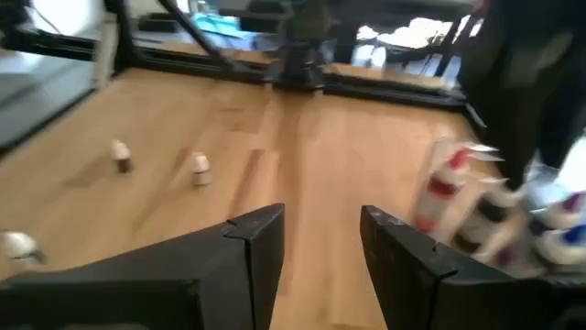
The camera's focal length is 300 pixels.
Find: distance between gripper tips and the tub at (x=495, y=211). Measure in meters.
approx 0.295 m
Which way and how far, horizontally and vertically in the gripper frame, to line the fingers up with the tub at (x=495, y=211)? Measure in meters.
right: 0.204 m, down: 0.103 m
